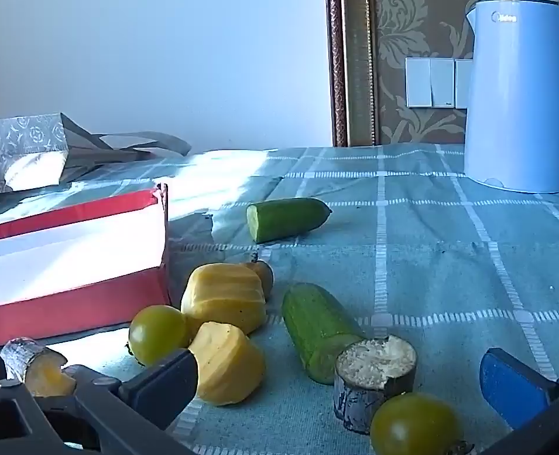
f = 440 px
1. What's the camera depth reading for point (424,451)?
Relative to the camera, point (424,451) sits at a depth of 13.5 cm.
2. What's the camera depth reading for point (40,329)?
Relative to the camera, point (40,329) sits at a depth of 26.7 cm.
3. What's the camera depth reading for point (339,275)?
Relative to the camera, point (339,275) sits at a depth of 31.4 cm.
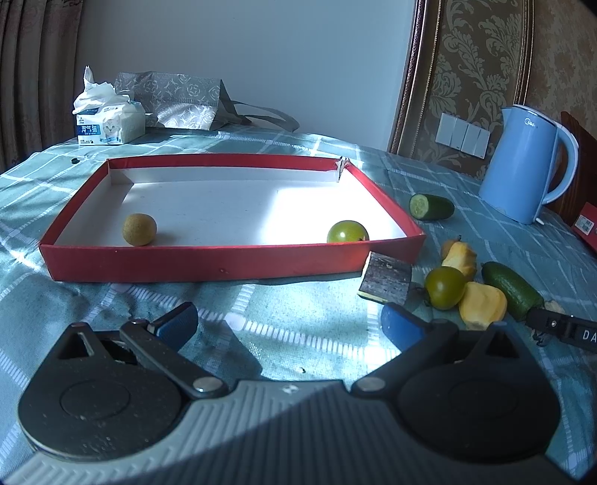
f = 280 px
4. What's the camera depth reading for point (437,157)?
Relative to the camera, point (437,157) sits at a depth of 70.6 cm.
5. What's the camera depth reading for point (94,175)?
Relative to the camera, point (94,175) sits at a depth of 24.4 cm.
6. What's the camera depth reading for point (148,43)?
Relative to the camera, point (148,43) sits at a depth of 71.5 cm.
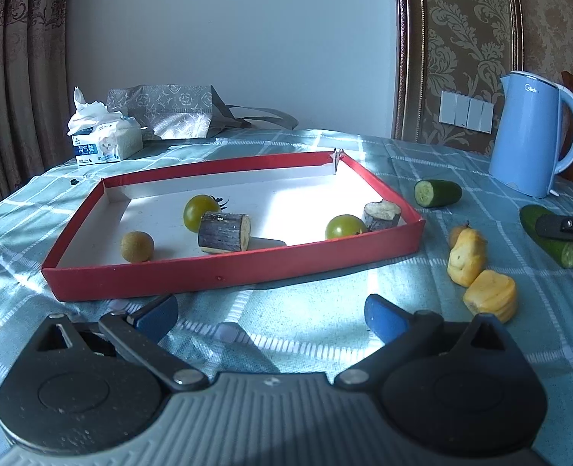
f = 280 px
7. What's the camera depth reading for point (157,257)?
Relative to the camera, point (157,257) sits at a depth of 22.3 cm.
8. What's the camera depth reading for point (189,320)?
Relative to the camera, point (189,320) sits at a depth of 17.4 cm.
9. What's the camera depth reading for point (133,125)?
Relative to the camera, point (133,125) sits at a depth of 49.7 cm.
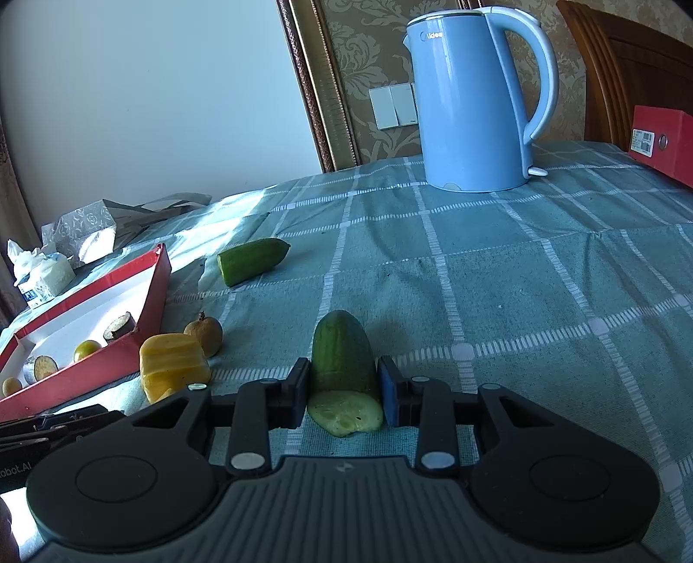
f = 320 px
10. What's the camera depth reading for point (95,311)?
Relative to the camera, point (95,311) sits at a depth of 33.9 cm.
11. What's the camera depth reading for point (468,446)?
Relative to the camera, point (468,446) sits at a depth of 11.2 cm.
12. What's the camera depth reading for point (215,315)?
Relative to the camera, point (215,315) sits at a depth of 26.5 cm.
